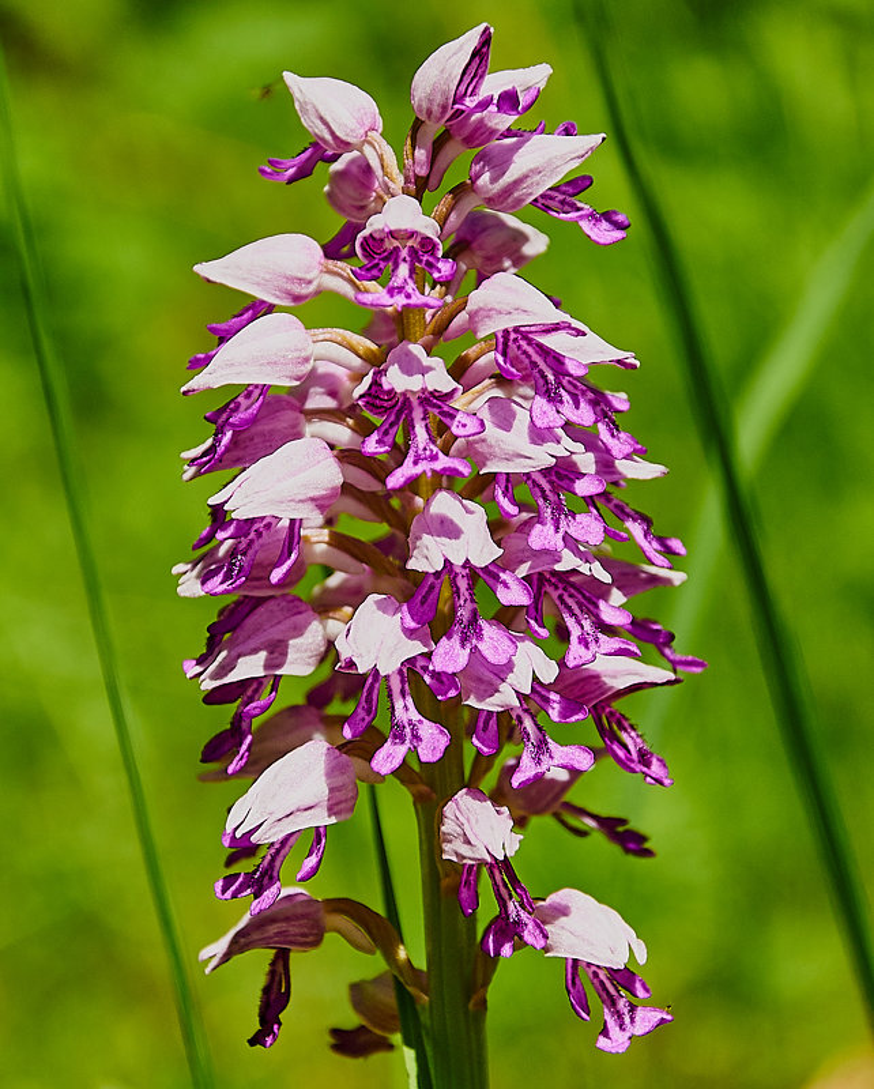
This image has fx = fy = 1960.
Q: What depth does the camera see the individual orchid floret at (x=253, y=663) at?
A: about 18.6 centimetres
